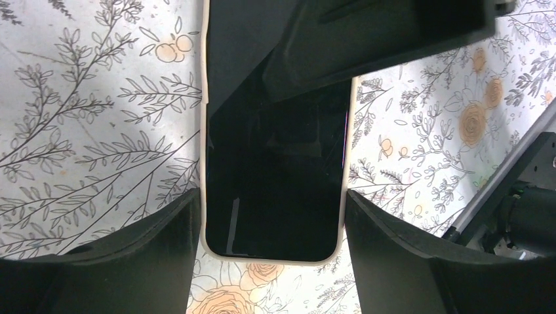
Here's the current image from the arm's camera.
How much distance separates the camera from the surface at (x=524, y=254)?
It's about 288 mm away.
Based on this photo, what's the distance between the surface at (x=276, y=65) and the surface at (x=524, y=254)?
334 mm or so.
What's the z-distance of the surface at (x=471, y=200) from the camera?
Maybe 274 mm.
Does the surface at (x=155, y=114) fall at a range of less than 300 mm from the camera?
Yes.
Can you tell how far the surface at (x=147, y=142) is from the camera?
The depth is 139 mm.
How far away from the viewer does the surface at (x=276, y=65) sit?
121 mm from the camera.
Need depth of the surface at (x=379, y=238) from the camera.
Looks like 93 mm.
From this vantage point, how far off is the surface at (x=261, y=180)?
145 mm or so.
